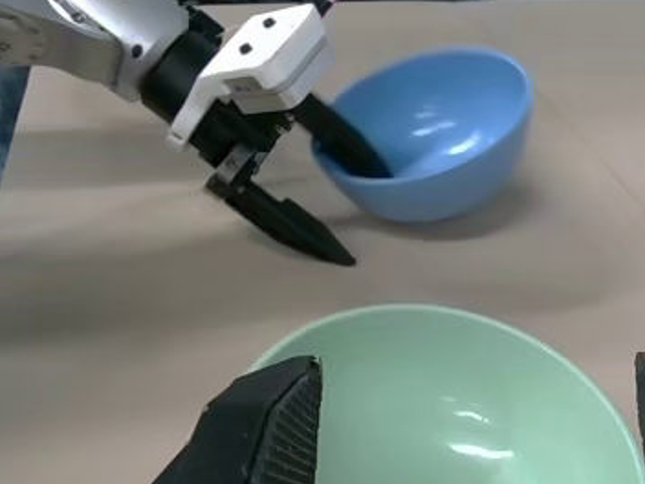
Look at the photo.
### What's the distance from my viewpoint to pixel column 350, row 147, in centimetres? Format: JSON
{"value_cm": 40.1}

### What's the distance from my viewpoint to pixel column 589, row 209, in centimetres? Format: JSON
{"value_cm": 44.3}

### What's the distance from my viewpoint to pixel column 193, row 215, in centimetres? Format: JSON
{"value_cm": 43.6}

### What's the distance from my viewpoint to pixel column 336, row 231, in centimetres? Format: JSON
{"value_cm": 42.0}

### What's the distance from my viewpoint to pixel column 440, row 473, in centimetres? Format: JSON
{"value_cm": 26.8}

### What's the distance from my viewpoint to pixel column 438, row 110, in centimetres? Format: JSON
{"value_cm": 44.5}

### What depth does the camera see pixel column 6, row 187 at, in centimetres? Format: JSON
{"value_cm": 45.5}

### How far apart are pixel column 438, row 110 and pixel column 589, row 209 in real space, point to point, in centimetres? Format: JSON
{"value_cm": 11.3}

